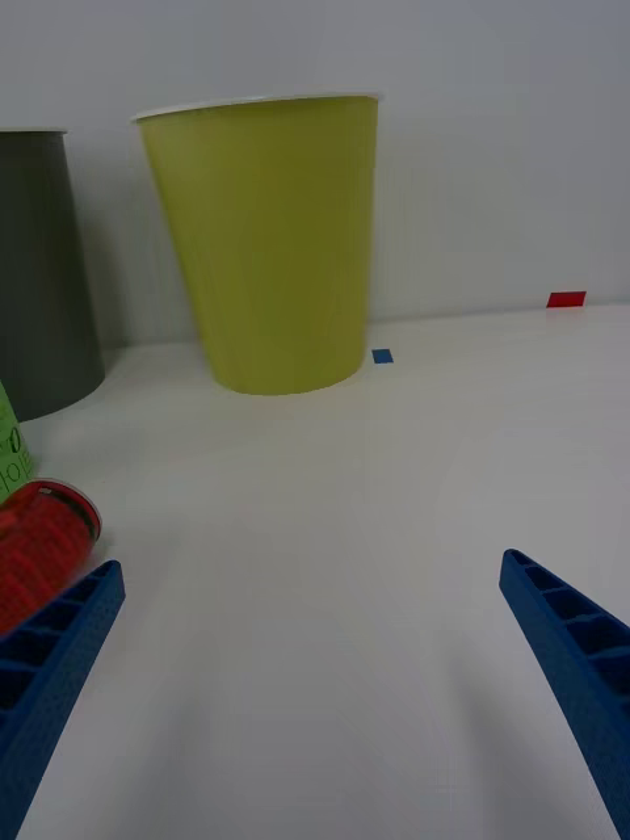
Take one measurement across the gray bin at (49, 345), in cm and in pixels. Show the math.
Physical span: about 23.6 cm
Opposite edges: (51, 130), (51, 411)
Span in pixels = 411 - 130 = 281 px
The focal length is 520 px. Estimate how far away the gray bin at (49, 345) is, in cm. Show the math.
Distance from the camera = focal length * physical span / span in pixels = 520 * 23.6 / 281 = 43.7 cm
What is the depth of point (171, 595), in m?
0.268
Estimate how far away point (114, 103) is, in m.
0.498
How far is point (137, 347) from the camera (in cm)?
61.5
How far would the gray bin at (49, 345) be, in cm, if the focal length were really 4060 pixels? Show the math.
Distance from the camera = focal length * physical span / span in pixels = 4060 * 23.6 / 281 = 341.0 cm
